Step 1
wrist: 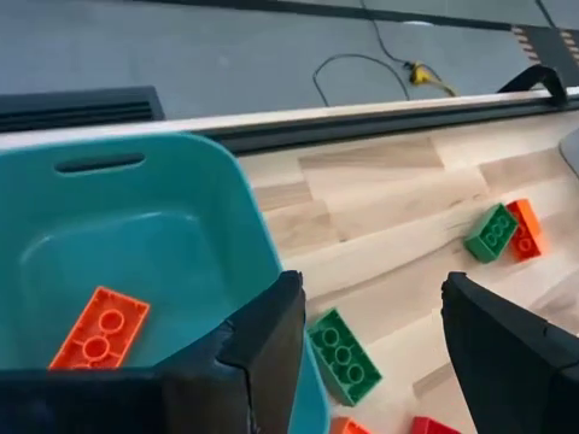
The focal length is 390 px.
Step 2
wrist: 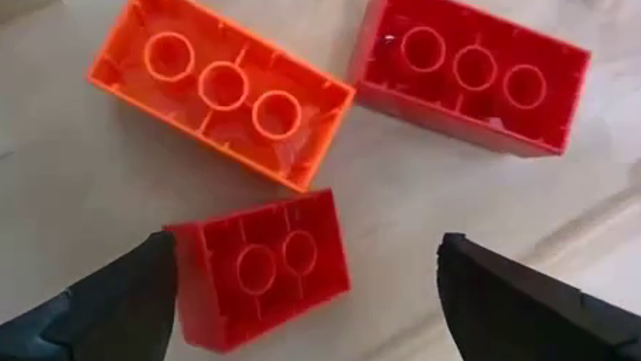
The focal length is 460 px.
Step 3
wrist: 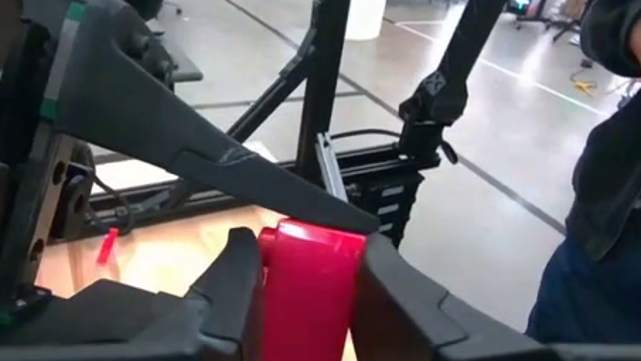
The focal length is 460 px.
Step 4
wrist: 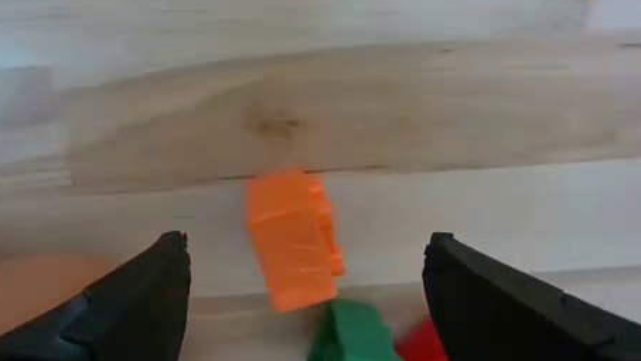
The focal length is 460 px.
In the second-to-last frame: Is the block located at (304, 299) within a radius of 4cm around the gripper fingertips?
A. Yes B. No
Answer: A
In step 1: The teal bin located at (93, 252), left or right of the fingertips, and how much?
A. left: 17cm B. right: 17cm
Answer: A
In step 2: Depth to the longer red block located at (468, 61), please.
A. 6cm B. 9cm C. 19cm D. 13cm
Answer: D
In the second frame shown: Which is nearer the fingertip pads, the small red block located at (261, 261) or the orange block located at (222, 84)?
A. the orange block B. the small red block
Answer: B
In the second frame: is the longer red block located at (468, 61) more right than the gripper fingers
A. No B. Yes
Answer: B
